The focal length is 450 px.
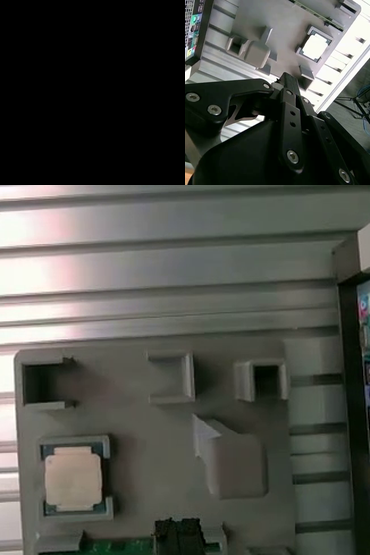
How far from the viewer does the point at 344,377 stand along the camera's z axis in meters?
0.36

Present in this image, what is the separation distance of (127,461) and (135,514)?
43 mm

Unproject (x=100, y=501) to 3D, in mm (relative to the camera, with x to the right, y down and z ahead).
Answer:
(-65, 100, 342)

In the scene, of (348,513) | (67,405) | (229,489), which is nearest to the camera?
(229,489)

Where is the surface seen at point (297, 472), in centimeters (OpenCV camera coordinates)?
(9.1, 8.4, 37.6)

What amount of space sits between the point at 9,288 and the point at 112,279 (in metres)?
0.09

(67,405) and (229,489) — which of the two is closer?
(229,489)

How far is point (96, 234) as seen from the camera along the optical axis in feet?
1.20

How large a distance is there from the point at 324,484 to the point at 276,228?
213 mm

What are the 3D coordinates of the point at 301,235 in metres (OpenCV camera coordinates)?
(0.096, -0.112, 0.380)

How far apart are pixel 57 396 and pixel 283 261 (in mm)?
215

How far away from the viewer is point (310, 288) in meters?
0.38

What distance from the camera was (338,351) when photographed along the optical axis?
380 mm

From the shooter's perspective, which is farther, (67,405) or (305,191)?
(305,191)

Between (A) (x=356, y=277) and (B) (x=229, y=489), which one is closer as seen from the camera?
(B) (x=229, y=489)

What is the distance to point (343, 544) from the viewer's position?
378 mm

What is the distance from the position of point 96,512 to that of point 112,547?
29mm

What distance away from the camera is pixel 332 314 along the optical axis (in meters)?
0.38

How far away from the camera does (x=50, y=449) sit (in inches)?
13.49

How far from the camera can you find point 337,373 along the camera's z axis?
0.38m

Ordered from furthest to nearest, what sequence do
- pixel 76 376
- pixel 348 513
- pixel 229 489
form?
pixel 348 513
pixel 76 376
pixel 229 489

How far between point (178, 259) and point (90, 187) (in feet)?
0.31

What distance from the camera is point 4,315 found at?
35.9 centimetres
